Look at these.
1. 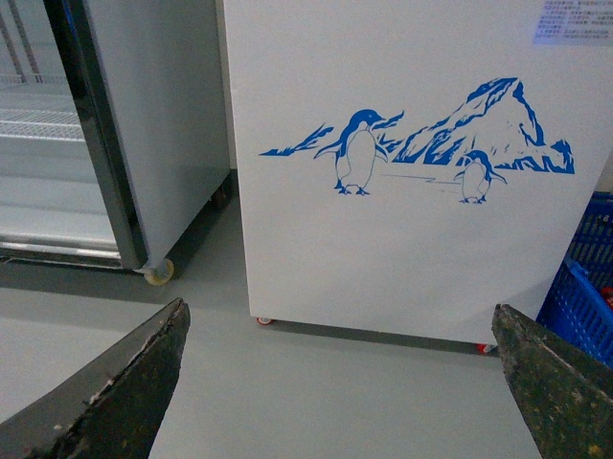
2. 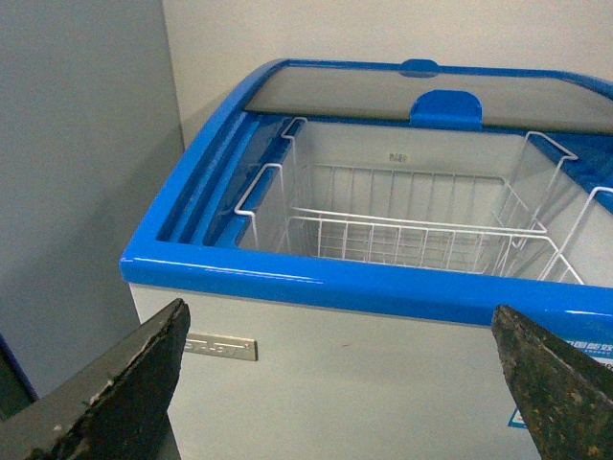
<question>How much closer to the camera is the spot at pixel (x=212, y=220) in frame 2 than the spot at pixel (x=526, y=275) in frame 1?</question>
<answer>9.8 inches</answer>
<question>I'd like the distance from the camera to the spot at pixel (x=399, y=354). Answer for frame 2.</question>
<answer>11.2 inches</answer>
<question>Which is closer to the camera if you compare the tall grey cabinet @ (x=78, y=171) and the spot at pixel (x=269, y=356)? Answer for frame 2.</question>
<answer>the spot at pixel (x=269, y=356)</answer>
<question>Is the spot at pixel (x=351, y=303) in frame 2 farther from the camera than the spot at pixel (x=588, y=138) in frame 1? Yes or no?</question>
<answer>no</answer>
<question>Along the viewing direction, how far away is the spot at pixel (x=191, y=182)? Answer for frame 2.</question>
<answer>13.7 inches</answer>
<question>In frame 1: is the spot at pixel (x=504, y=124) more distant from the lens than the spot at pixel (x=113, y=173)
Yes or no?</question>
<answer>no</answer>
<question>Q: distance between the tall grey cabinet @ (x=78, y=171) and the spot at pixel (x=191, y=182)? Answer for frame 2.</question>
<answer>12.3 inches</answer>
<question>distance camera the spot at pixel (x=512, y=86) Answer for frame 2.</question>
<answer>23.7 inches</answer>
